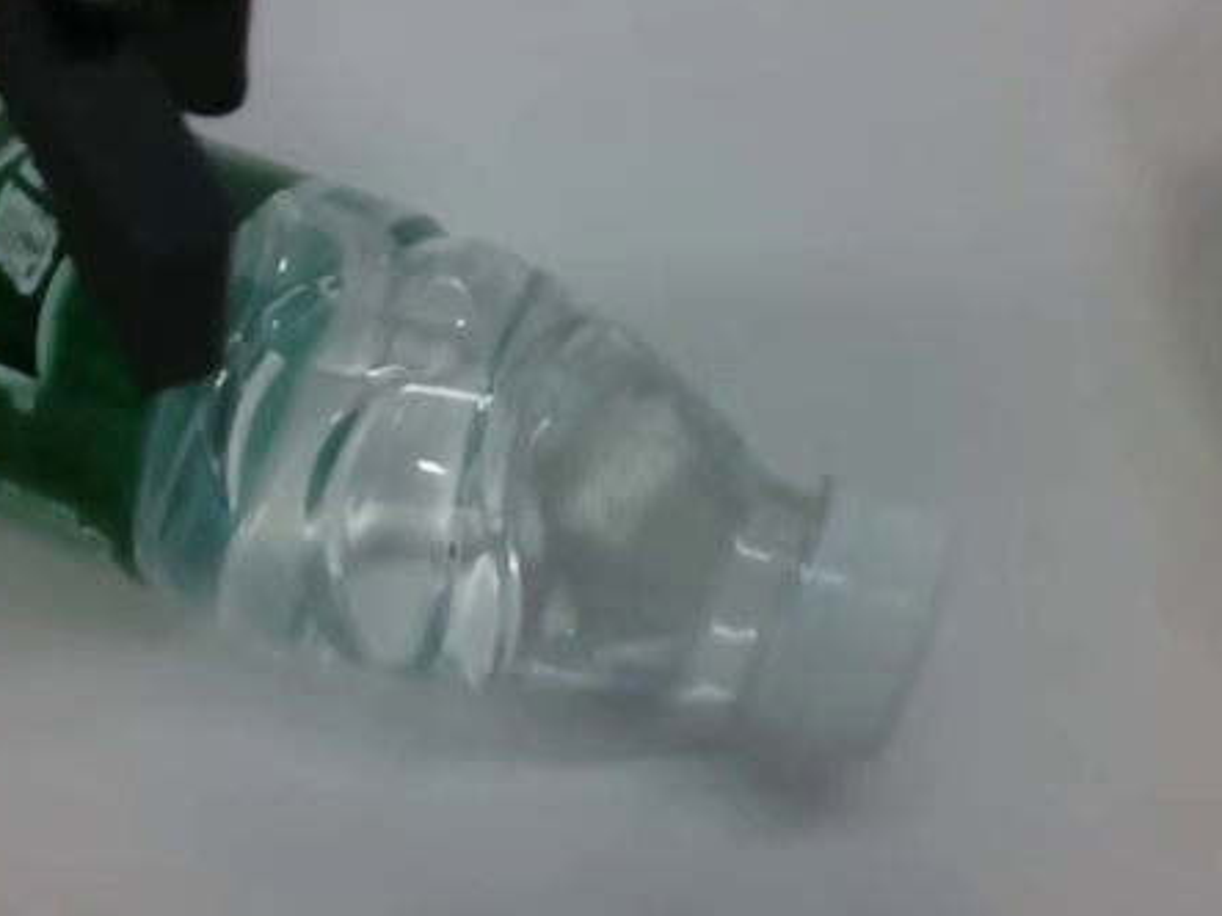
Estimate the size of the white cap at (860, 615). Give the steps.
True size ≈ 3.3 cm
Endpoints: (801, 749), (906, 512)
Size in the image = √((906 − 801)² + (749 − 512)²) = 259 px
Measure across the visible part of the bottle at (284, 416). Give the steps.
True size ≈ 5.6 cm
Endpoints: (207, 605), (373, 199)
Size in the image = √((373 − 207)² + (605 − 199)²) = 439 px
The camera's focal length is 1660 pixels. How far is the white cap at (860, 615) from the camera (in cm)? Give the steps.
Depth = focal length × true size ÷ size in the image = 1660 × 3.3 ÷ 259 = 21.2 cm
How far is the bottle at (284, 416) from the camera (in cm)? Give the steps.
Depth = focal length × true size ÷ size in the image = 1660 × 5.6 ÷ 439 = 21.2 cm
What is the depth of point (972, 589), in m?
0.253
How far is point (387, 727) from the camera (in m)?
0.231
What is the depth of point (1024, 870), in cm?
22.6
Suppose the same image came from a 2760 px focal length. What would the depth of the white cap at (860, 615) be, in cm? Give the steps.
Depth = focal length × true size ÷ size in the image = 2760 × 3.3 ÷ 259 = 35.2 cm
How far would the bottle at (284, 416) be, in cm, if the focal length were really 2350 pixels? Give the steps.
Depth = focal length × true size ÷ size in the image = 2350 × 5.6 ÷ 439 = 30.0 cm
